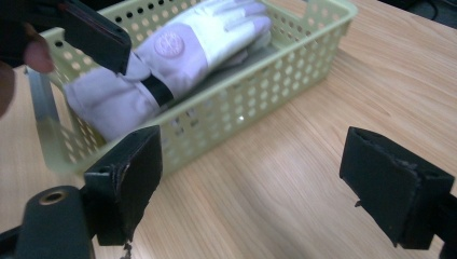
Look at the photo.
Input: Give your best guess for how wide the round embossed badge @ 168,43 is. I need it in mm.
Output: I'd estimate 29 mm.
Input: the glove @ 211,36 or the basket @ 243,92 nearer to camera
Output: The closer one is the basket.
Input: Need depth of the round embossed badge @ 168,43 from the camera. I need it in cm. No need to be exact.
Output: Looks like 24 cm.
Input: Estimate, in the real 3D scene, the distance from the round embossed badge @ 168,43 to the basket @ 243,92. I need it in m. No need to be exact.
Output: Roughly 0.10 m.
